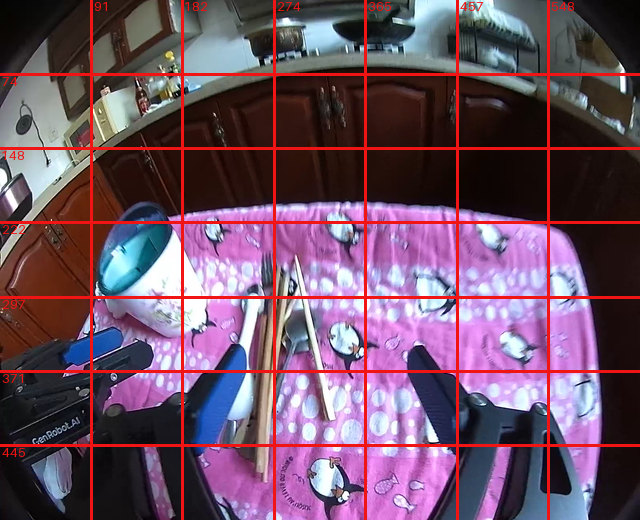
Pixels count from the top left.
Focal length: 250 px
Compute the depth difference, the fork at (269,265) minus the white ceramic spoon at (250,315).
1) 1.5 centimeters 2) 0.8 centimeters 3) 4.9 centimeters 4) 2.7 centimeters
3) 4.9 centimeters
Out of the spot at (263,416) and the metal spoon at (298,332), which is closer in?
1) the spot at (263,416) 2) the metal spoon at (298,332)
1) the spot at (263,416)
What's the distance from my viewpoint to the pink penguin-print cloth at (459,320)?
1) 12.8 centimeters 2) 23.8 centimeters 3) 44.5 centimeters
2) 23.8 centimeters
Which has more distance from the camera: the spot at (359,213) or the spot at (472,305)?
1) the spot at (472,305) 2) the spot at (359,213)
2) the spot at (359,213)
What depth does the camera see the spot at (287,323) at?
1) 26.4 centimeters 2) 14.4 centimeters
1) 26.4 centimeters
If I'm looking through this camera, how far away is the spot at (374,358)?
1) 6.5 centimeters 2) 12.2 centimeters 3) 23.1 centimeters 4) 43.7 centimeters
3) 23.1 centimeters
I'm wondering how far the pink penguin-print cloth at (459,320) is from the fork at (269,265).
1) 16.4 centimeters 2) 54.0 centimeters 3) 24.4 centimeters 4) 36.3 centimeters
3) 24.4 centimeters
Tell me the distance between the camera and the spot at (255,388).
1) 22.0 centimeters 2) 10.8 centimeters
1) 22.0 centimeters
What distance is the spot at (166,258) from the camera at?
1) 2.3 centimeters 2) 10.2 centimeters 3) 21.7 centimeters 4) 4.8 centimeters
3) 21.7 centimeters
